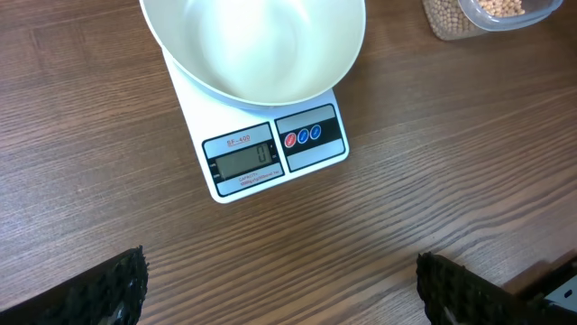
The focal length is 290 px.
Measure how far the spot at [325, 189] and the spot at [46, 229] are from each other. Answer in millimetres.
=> 259mm
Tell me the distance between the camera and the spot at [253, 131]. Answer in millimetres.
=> 283mm
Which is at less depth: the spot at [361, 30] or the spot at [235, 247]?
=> The spot at [361, 30]
